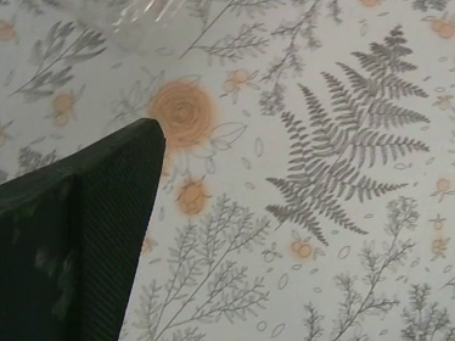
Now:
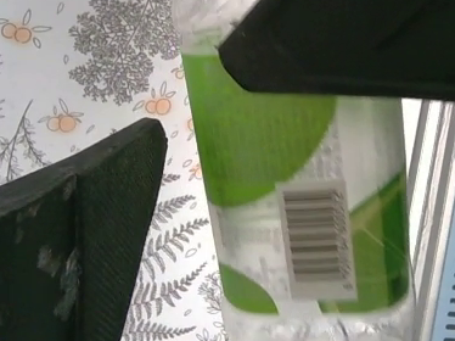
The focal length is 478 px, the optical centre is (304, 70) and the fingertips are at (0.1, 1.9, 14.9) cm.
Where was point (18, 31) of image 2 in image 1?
out of view
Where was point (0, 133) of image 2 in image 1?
out of view
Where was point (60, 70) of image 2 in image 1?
out of view
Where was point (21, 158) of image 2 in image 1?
[324, 5]
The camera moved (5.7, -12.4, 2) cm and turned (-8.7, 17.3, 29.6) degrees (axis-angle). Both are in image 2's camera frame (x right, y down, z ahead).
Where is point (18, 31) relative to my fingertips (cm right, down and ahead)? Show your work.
In image 1: out of view, so can't triangulate
Depth ~ 29.5 cm
Right of the camera ~ -17.8 cm
Down from the camera ~ -2.5 cm
From the fingertips = (right, down, depth) - fingertips = (-17.8, -2.5, 29.5) - (0.1, 1.9, 14.9) = (-17.9, -4.4, 14.6) cm
Between the fingers? no
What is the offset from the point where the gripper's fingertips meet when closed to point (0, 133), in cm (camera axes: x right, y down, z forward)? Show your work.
In image 1: out of view, so can't triangulate
Depth ~ 28.9 cm
Right of the camera ~ -18.6 cm
Down from the camera ~ 3.8 cm
From the fingertips = (right, down, depth) - fingertips = (-18.6, 3.8, 28.9) - (0.1, 1.9, 14.9) = (-18.7, 1.9, 14.0) cm
Between the fingers? no
